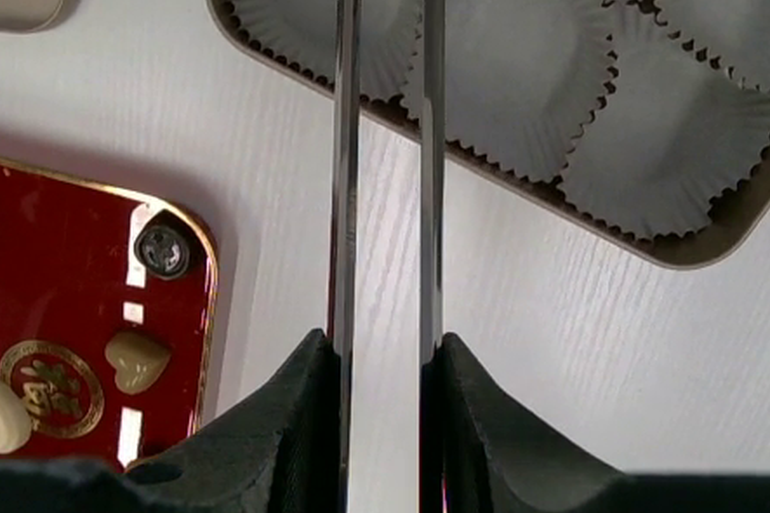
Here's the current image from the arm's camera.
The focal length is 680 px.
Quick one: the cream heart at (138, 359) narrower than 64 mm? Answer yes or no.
yes

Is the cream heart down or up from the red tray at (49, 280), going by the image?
down

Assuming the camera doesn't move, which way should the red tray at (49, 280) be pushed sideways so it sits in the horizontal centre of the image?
right

